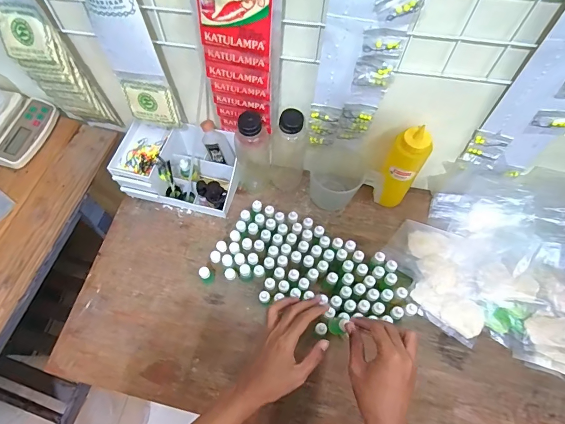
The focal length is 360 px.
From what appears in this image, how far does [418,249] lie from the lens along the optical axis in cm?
69.0

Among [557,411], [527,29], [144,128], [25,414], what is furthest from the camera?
[25,414]

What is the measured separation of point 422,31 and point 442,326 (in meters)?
0.46

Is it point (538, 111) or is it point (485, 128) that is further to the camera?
point (485, 128)

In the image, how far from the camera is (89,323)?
61.8 cm

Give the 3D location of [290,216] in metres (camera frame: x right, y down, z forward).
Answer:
(0.014, 0.009, 0.671)

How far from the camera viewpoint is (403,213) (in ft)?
2.38

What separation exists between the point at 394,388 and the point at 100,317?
0.51m

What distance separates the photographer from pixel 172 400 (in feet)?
1.85

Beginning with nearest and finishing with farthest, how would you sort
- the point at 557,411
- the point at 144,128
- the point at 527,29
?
1. the point at 527,29
2. the point at 557,411
3. the point at 144,128

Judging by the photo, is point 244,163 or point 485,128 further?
point 244,163

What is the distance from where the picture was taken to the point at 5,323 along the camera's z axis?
0.55 meters

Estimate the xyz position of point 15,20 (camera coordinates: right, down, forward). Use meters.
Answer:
(-0.396, -0.284, 0.502)

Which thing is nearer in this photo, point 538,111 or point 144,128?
point 538,111

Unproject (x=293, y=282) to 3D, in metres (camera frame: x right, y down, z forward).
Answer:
(0.018, 0.122, 0.620)

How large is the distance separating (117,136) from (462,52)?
62.2cm

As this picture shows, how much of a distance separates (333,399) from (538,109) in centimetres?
52.4

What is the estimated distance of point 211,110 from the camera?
678 millimetres

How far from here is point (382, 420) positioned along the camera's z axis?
0.40m

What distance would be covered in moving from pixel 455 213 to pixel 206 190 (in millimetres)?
475

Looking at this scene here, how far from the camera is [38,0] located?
19.13 inches

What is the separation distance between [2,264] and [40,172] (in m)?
0.18

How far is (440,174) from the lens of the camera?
706mm
